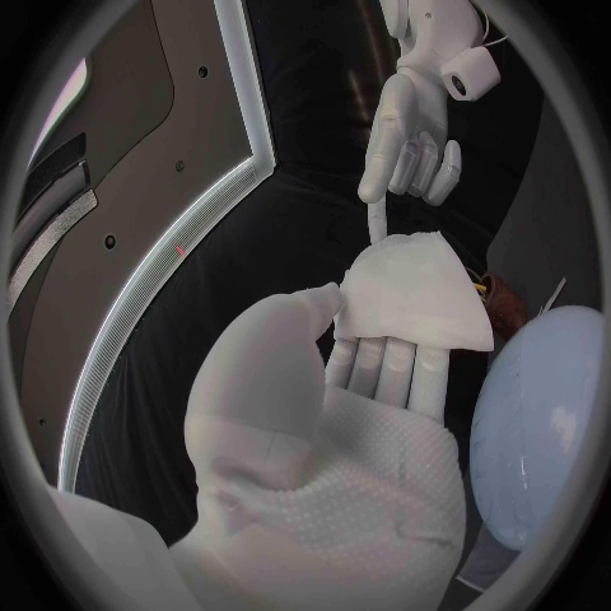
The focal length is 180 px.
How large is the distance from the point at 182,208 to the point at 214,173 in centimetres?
29.7

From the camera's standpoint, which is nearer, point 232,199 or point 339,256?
point 339,256

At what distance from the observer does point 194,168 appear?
0.860 meters

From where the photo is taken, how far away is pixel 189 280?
94.5 centimetres

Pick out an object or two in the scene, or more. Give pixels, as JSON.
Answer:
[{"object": "mask", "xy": [413, 293]}]

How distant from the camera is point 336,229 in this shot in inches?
36.09

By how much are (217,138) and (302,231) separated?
0.838 metres

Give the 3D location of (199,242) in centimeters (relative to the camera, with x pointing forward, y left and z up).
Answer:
(107.4, 78.6, 37.4)

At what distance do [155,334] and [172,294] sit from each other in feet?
0.760

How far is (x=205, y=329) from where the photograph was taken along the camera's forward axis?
0.778 metres

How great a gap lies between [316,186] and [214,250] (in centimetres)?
79.0

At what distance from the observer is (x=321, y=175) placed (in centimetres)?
112.3

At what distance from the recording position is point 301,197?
1.095 meters

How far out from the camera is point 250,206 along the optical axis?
3.793 feet

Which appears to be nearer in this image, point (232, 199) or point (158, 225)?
point (158, 225)

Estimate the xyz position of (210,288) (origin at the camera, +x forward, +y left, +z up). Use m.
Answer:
(0.885, 0.549, 0.084)

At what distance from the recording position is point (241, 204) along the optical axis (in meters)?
1.196
